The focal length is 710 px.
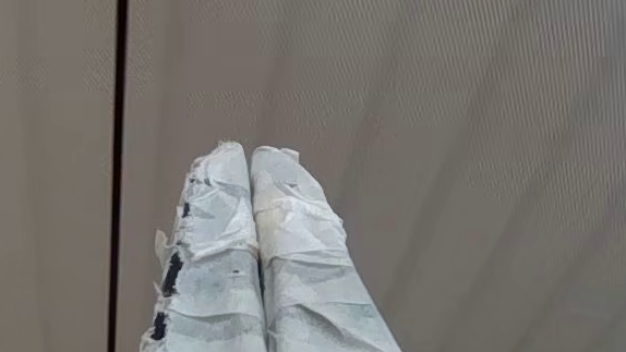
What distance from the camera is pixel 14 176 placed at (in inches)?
18.29

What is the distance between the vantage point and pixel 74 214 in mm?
489

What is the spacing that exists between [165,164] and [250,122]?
6.5cm

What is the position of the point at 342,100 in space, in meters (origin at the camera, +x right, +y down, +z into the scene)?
(0.017, -0.048, 0.473)

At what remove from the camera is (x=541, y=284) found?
0.585m

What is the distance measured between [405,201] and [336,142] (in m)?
0.074

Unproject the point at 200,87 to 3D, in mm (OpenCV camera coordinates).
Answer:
(-73, -56, 452)

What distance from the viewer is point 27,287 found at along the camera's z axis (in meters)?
0.521

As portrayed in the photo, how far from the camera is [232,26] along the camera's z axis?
433 mm

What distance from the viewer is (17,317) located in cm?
53.7

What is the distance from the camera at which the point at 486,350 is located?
0.595 meters

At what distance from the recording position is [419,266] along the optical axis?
0.555m

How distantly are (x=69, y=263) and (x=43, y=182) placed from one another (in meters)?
0.074

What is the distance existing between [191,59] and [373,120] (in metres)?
0.128

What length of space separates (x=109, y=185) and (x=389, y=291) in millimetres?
227

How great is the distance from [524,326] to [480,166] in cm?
16.3

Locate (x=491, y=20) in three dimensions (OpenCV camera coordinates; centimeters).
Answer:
(10.4, -9.3, 45.8)

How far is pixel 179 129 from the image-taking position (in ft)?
1.526
